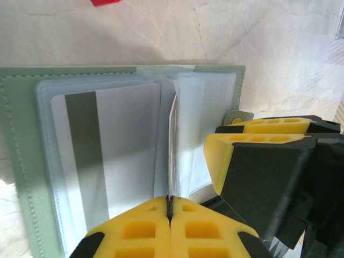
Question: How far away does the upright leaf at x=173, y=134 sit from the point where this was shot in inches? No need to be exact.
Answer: 5 inches

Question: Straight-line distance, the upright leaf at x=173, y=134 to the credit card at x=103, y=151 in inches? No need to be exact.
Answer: 2 inches

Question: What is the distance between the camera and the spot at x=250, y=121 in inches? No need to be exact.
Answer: 7 inches

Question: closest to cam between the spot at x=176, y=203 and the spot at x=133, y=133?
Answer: the spot at x=176, y=203

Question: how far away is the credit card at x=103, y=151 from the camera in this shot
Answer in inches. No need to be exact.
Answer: 4 inches

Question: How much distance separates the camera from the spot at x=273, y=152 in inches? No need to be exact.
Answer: 4 inches

